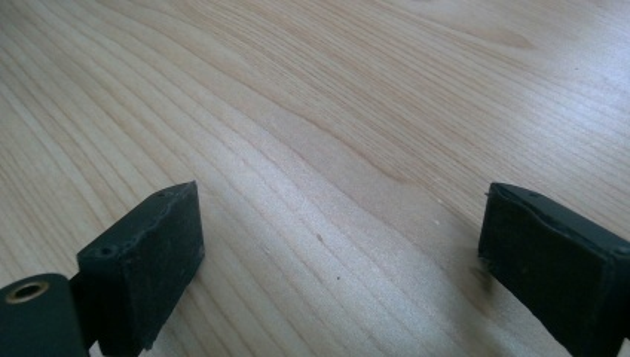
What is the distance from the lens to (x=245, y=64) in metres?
0.137

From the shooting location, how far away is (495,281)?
95 millimetres

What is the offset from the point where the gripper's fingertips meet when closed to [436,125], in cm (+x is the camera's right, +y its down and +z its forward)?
(3.7, -2.6, 0.9)

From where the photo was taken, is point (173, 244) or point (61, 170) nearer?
point (173, 244)

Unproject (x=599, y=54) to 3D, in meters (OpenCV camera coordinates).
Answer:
(0.124, -0.054, 0.140)

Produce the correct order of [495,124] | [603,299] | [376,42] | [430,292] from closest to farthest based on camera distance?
1. [603,299]
2. [430,292]
3. [495,124]
4. [376,42]

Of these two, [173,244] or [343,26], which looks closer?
[173,244]

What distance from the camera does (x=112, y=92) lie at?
0.425 feet

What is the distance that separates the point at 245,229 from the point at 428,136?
7.3 cm

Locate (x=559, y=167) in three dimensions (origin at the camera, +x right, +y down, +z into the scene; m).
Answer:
(0.086, -0.004, 0.113)

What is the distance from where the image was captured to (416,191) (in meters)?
0.109

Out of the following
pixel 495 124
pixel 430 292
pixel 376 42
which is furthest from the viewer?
pixel 376 42

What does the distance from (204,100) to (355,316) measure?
96 millimetres

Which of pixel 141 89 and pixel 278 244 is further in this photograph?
pixel 141 89

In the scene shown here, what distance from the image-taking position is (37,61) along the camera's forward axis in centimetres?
13.8

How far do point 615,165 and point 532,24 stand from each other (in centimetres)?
7.6

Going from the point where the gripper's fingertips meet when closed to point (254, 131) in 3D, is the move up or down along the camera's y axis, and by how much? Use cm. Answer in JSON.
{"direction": "up", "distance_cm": 2.4}

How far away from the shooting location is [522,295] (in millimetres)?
73

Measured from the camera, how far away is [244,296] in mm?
93

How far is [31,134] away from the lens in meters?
0.120

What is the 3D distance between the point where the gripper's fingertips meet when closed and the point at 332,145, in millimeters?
19

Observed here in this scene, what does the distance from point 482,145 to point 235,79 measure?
0.325 ft

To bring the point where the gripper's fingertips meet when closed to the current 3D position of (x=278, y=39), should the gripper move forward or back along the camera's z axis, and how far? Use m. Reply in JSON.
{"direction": "forward", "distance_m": 0.032}

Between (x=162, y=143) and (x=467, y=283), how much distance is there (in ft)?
0.368

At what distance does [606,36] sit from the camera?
14.5 centimetres

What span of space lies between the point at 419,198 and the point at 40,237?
12.2 cm

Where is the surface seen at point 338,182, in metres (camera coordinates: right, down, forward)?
(0.008, 0.001, 0.110)
